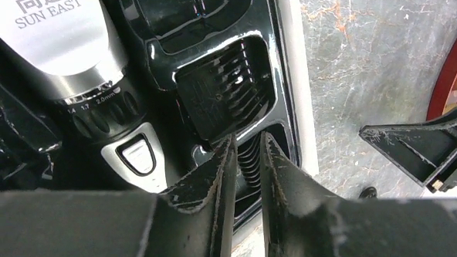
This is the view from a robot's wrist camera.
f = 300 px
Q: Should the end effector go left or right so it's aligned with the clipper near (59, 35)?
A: left
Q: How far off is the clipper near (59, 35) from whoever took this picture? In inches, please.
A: 4.1
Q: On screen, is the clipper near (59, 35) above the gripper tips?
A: yes
